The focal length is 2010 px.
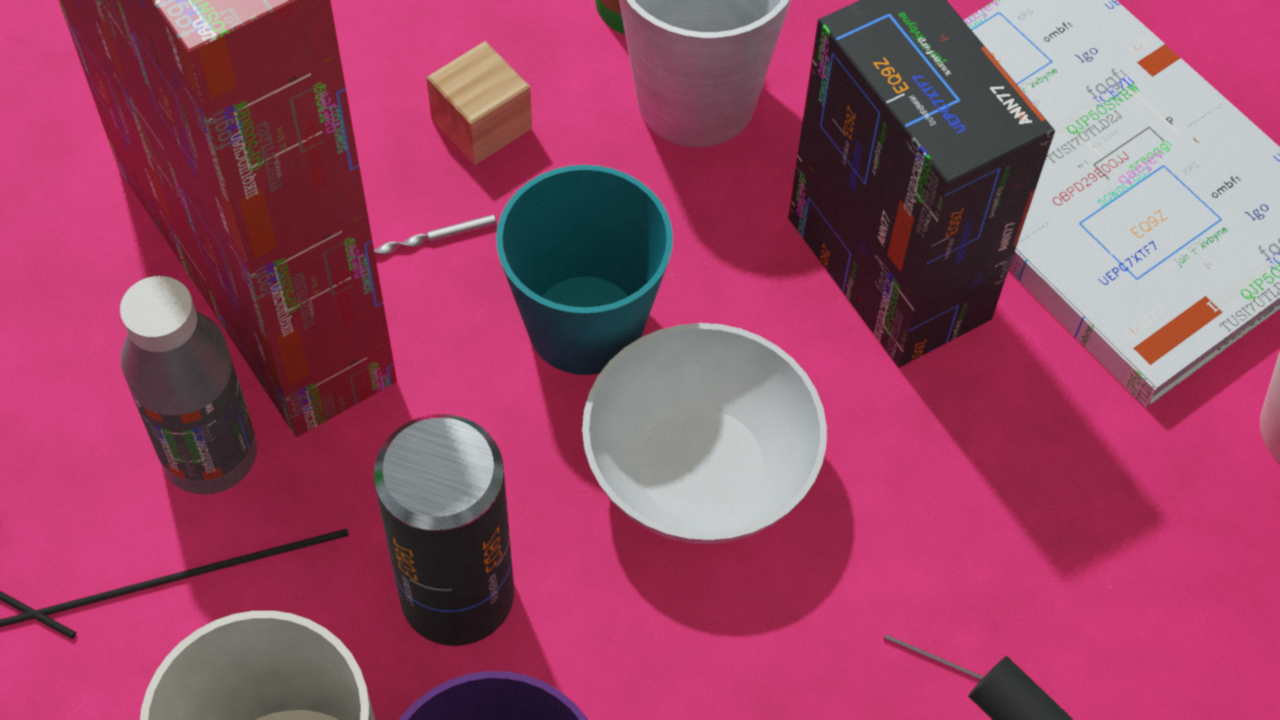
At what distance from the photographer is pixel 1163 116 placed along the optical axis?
3.461 ft

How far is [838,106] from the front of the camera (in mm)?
924

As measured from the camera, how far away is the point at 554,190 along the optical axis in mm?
964

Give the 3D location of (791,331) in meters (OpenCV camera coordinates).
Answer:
(0.076, -0.014, 1.008)

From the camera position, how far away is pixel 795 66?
109.1 cm

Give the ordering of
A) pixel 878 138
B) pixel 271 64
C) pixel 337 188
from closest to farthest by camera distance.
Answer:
pixel 271 64 → pixel 337 188 → pixel 878 138

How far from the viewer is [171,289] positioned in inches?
33.70

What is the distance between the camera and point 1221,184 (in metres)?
1.03

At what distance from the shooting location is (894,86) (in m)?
0.88

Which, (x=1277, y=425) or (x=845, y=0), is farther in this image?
(x=845, y=0)

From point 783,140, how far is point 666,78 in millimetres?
90

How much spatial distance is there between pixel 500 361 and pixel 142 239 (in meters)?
0.20

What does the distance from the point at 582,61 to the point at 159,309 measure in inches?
12.86

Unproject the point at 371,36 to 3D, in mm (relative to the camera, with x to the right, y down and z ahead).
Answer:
(-146, -176, 1096)

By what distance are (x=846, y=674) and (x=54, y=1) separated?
1.865 feet

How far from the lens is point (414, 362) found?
3.265 feet

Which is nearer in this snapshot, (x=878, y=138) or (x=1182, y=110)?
(x=878, y=138)
